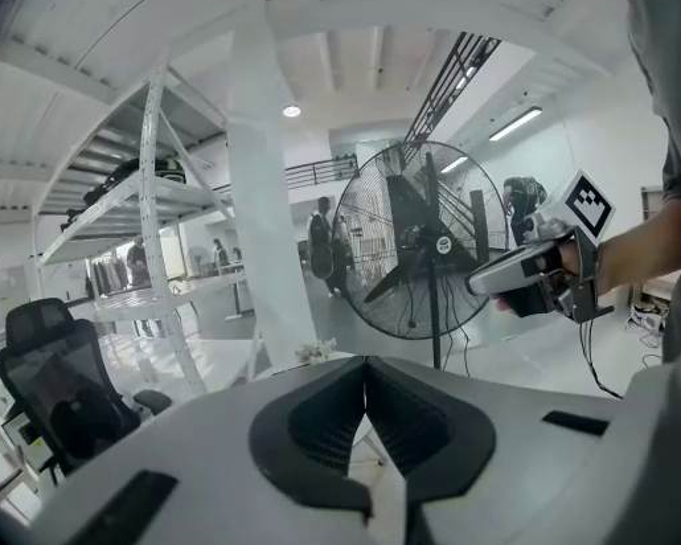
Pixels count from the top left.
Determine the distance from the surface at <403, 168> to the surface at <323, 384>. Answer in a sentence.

The surface at <403, 168> and the surface at <323, 384> sit about 71.1 cm from each other.

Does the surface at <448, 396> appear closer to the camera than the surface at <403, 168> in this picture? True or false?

true

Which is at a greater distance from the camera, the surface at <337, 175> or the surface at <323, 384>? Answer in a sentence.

From the camera's viewpoint, the farther of the surface at <337, 175> and the surface at <323, 384> is the surface at <337, 175>.

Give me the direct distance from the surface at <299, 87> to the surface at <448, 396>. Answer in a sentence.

Taking depth into account, the surface at <299, 87> and the surface at <448, 396> are 640.7 cm apart.

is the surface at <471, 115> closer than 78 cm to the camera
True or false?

false

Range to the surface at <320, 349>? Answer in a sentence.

In this image, the depth of the surface at <320, 349> is roughly 74.6 cm.

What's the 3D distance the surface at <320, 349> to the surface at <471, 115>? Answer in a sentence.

Measured in 3D, the distance from the surface at <320, 349> to the surface at <471, 115> is 329.4 cm.

